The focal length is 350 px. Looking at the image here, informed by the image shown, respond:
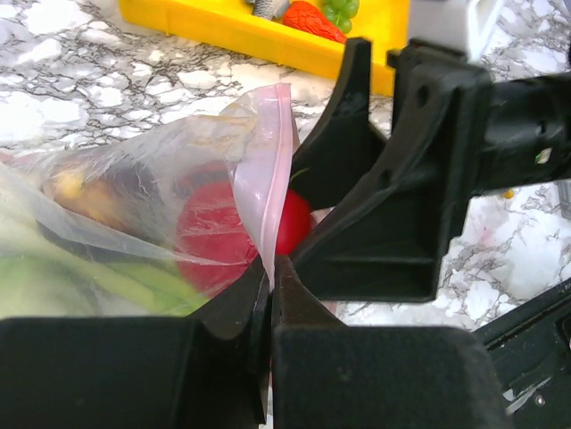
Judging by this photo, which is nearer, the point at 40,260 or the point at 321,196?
the point at 321,196

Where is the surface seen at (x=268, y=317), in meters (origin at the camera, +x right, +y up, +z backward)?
(-0.005, -0.024, -0.086)

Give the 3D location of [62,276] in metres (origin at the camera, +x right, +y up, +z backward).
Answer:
(-0.184, -0.047, -0.283)

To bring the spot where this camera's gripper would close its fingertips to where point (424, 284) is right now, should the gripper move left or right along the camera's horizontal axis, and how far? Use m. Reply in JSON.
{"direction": "right", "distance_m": 0.069}

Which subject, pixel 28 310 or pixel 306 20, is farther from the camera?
pixel 306 20

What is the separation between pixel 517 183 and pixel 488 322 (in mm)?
321

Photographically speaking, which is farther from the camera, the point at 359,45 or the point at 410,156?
the point at 359,45

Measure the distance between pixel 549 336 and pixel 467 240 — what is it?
16.6 centimetres

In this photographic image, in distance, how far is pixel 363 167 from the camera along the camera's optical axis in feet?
0.726

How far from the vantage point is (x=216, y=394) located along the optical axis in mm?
54

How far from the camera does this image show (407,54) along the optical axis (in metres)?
0.156

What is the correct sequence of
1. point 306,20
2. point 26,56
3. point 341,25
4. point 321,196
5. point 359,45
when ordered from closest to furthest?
1. point 359,45
2. point 321,196
3. point 26,56
4. point 306,20
5. point 341,25

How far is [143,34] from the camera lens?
0.368 m

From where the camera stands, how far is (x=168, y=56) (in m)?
0.371

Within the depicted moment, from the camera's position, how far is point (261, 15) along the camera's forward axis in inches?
15.93

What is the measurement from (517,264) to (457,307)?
0.402 feet

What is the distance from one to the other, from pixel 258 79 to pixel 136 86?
0.433 ft

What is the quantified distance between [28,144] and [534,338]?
604 mm

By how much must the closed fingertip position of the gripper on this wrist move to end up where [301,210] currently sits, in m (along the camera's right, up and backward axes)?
(0.014, 0.023, -0.044)

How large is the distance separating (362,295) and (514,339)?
378 millimetres

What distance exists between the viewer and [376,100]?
1.465 feet

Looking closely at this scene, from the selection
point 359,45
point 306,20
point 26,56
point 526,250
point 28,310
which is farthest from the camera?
point 526,250

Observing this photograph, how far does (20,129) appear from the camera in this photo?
1.016 ft

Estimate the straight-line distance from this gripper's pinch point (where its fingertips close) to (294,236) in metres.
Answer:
0.031

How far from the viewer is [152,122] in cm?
34.8

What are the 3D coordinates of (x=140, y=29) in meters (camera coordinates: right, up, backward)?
(-0.157, 0.201, -0.368)

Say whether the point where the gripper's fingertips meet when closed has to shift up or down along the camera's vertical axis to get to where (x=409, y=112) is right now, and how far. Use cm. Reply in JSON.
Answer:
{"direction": "up", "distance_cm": 5.8}
